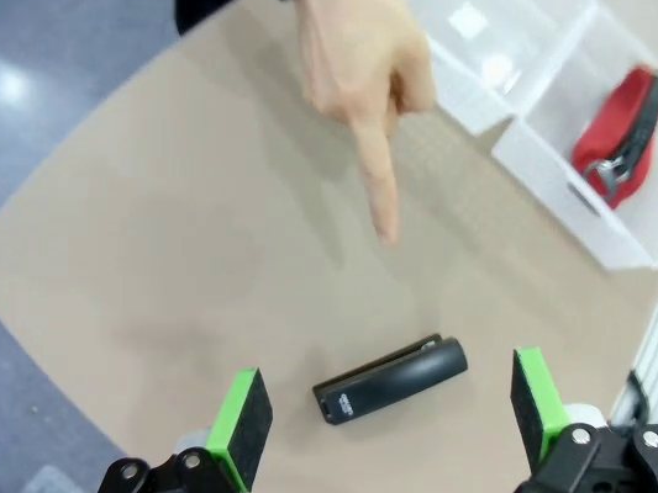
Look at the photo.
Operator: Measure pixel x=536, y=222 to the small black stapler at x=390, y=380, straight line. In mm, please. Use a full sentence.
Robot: Measured in 3D, the distance from pixel x=536, y=222 to the small black stapler at x=390, y=380 is 237 mm.
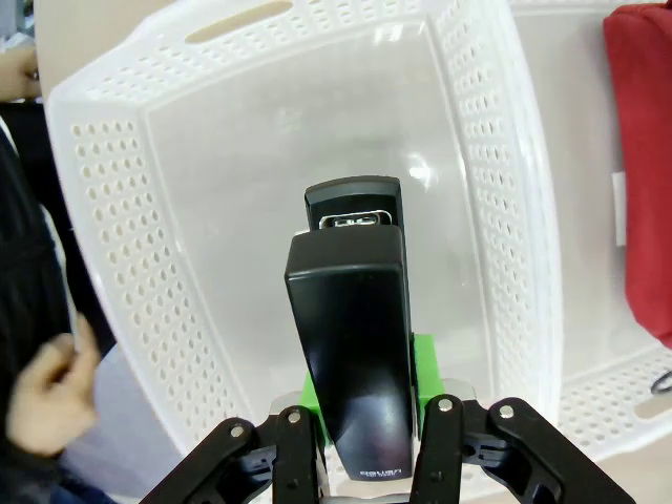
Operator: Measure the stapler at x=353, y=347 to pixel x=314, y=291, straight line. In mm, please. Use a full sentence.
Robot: Measured in 3D, the distance from the stapler at x=353, y=347 to pixel x=314, y=291 is 19 mm.
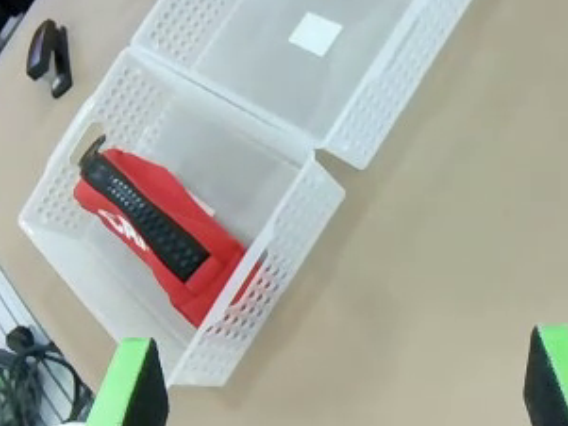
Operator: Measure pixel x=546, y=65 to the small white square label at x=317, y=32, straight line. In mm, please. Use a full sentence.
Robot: Measured in 3D, the distance from pixel x=546, y=65 to the small white square label at x=317, y=32 is 228 mm.
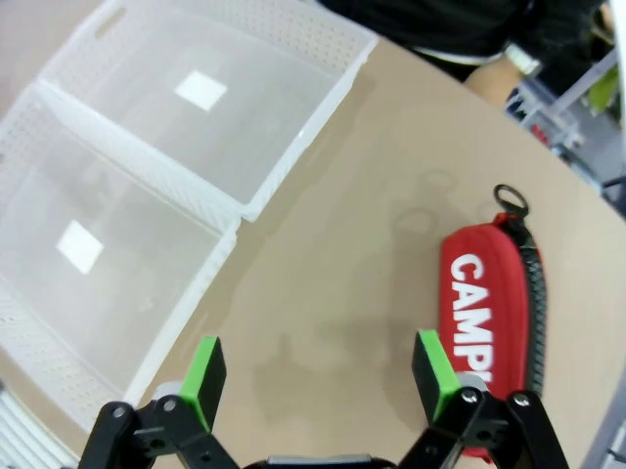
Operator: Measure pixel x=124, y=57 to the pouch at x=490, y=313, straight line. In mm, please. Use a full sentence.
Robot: Measured in 3D, the distance from pixel x=124, y=57 to the pouch at x=490, y=313 is 481 mm.
